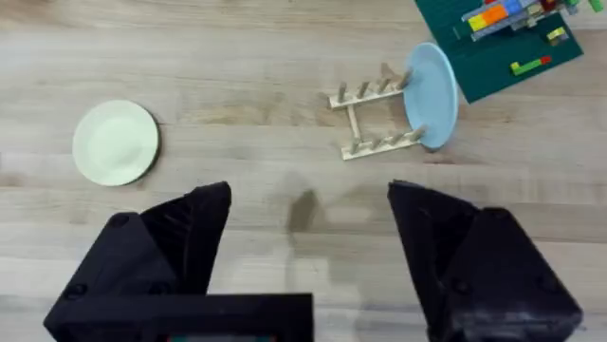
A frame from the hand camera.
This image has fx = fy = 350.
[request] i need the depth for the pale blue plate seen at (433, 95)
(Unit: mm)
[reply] roughly 374 millimetres
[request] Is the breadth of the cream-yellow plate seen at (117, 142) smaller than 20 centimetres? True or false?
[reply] true
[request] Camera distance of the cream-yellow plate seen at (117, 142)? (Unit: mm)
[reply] roughly 457 millimetres
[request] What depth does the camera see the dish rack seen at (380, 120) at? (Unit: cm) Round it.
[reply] roughly 45 centimetres
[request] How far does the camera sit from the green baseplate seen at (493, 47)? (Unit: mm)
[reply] roughly 450 millimetres
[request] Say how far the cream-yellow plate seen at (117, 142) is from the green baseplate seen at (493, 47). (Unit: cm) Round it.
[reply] roughly 51 centimetres
